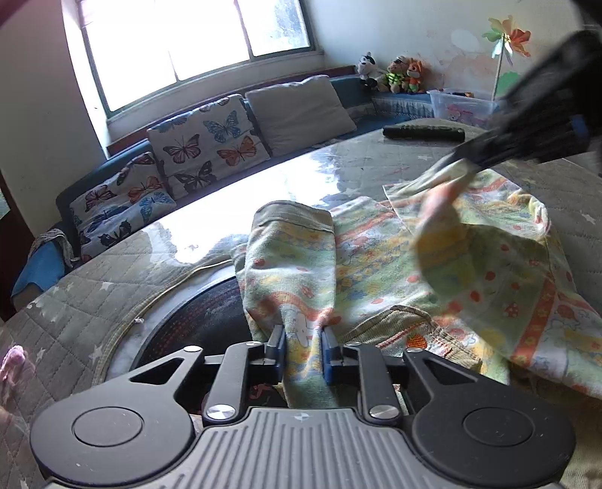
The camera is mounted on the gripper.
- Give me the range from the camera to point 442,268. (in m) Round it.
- 0.18 m
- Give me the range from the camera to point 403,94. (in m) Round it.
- 1.54 m
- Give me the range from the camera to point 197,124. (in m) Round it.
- 1.36 m
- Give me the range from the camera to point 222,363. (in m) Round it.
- 0.09 m
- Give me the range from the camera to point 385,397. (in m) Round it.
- 0.07 m
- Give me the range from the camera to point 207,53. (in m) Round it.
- 1.86 m
